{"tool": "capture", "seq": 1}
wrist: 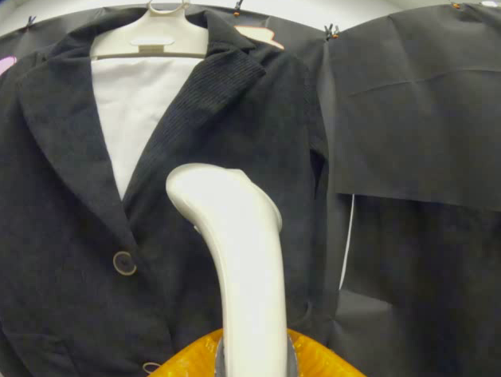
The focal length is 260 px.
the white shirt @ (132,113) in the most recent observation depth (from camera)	19.9 centimetres
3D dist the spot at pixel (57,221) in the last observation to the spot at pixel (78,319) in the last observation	9.9 centimetres
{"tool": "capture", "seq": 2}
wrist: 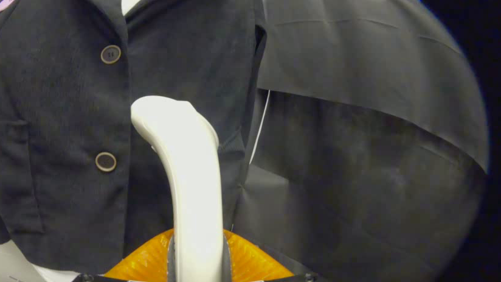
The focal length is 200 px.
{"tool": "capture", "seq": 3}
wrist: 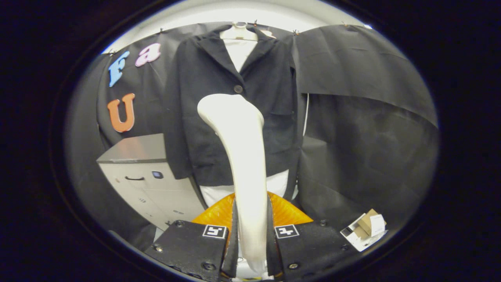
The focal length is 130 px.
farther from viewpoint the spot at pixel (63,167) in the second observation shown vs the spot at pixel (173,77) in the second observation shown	The spot at pixel (173,77) in the second observation shown
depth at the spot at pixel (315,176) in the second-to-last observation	67.3 centimetres
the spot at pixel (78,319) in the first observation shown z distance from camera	15.5 centimetres
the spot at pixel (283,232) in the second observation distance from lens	73.7 centimetres
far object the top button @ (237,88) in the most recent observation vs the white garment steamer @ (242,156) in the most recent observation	The top button
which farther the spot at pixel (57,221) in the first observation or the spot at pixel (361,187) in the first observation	The spot at pixel (361,187) in the first observation
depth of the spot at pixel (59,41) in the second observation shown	9.3 centimetres
